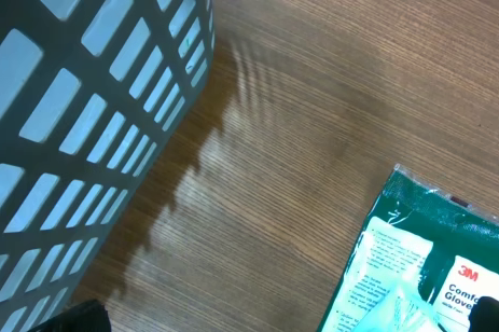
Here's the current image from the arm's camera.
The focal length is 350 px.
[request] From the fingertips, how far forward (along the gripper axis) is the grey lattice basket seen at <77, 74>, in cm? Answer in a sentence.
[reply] The remaining forward travel before the fingers are even with the grey lattice basket seen at <77, 74> is 5.5 cm.
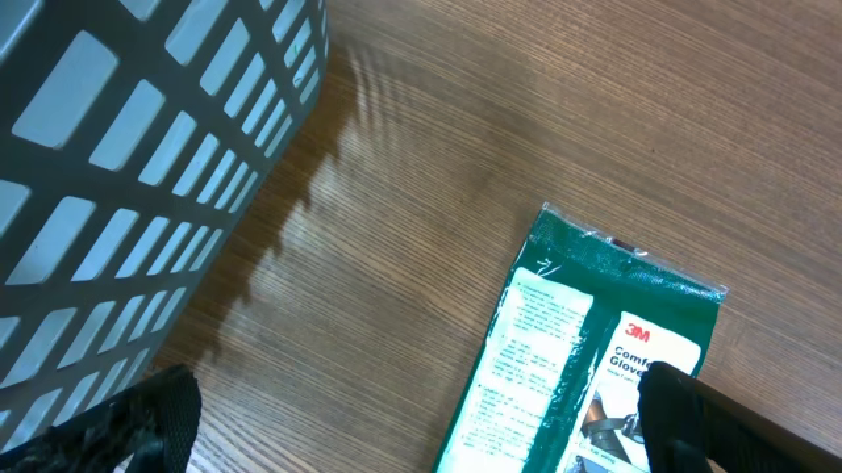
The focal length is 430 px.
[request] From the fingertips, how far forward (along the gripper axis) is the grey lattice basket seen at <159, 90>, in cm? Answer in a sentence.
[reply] The remaining forward travel before the fingers are even with the grey lattice basket seen at <159, 90> is 5.7 cm.
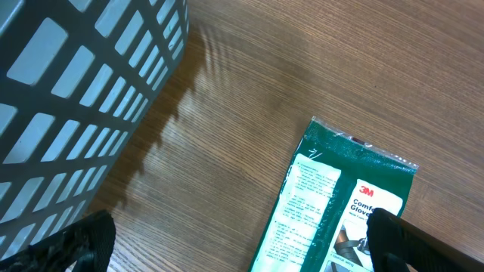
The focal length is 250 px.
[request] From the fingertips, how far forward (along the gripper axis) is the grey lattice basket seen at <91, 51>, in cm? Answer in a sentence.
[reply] The remaining forward travel before the fingers are even with the grey lattice basket seen at <91, 51> is 5.7 cm.
